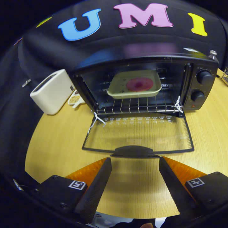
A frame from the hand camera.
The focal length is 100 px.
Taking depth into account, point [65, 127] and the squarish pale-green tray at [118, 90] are 10.7 in apart.
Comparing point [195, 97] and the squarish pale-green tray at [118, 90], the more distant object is the squarish pale-green tray at [118, 90].
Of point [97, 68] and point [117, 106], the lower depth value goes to point [97, 68].
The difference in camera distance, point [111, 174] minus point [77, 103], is -8.7 in.
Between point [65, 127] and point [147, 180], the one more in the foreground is point [147, 180].
